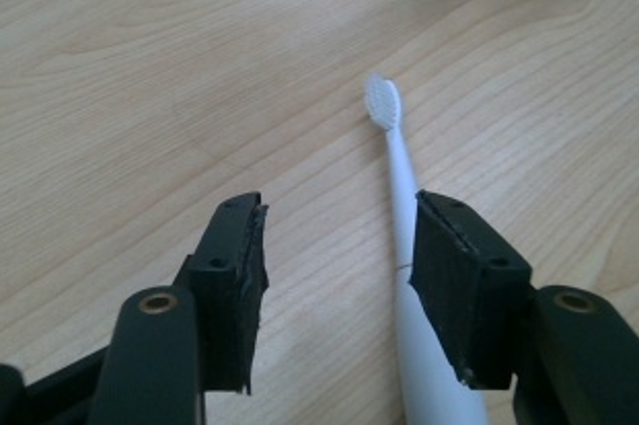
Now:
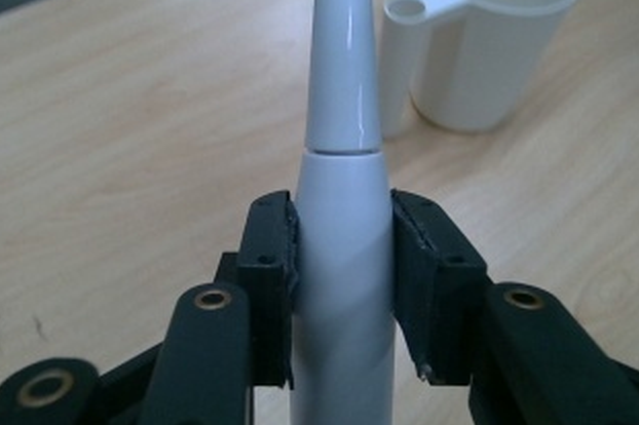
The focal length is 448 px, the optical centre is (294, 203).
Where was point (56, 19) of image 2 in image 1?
out of view
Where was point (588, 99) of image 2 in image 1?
out of view
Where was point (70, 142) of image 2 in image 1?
out of view
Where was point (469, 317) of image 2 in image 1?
on the gripper
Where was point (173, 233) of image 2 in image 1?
[152, 99]
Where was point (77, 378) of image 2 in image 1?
on the gripper
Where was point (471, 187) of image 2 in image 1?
[546, 35]
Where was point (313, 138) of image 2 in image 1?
moved
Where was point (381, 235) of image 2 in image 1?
moved
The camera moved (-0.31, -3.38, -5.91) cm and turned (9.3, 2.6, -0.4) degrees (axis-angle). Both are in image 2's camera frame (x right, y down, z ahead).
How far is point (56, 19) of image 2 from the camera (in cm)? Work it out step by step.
Same point in image 1: out of view, so can't triangulate
Depth by eye ≈ 39.0 cm
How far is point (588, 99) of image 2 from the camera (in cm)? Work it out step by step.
Same point in image 1: out of view, so can't triangulate
Depth by eye ≈ 32.2 cm
